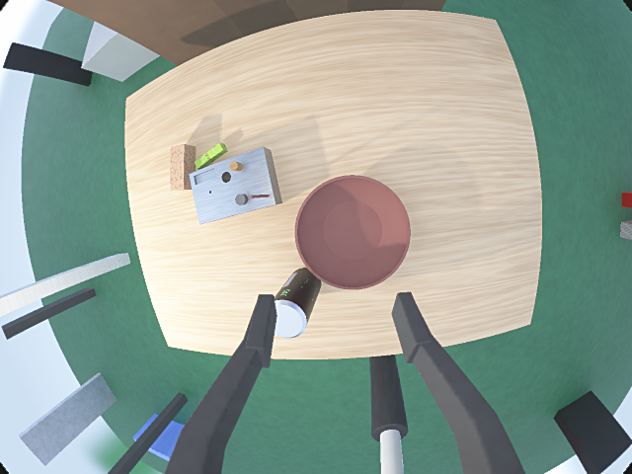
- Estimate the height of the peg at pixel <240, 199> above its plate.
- 1 centimetre
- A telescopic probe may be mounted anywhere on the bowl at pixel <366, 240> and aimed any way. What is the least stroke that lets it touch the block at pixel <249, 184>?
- 4 centimetres
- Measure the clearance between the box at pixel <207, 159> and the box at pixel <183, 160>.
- 1 centimetre
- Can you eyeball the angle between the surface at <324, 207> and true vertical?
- 57 degrees
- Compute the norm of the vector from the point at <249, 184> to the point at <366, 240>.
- 20 centimetres
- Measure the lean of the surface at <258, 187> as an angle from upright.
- 90 degrees
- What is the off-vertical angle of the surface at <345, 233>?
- 90 degrees
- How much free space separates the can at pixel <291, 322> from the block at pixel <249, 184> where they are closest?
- 11 centimetres
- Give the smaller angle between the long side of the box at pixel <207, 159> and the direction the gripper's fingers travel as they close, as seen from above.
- 27 degrees
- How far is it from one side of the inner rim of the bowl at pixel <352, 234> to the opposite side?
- 16 centimetres
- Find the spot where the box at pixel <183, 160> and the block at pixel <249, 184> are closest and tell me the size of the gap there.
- 1 centimetre
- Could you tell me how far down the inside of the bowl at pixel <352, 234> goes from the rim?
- 4 centimetres
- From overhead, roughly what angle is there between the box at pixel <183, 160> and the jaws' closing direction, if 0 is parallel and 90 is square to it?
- 90 degrees
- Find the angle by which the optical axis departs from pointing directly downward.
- 14 degrees
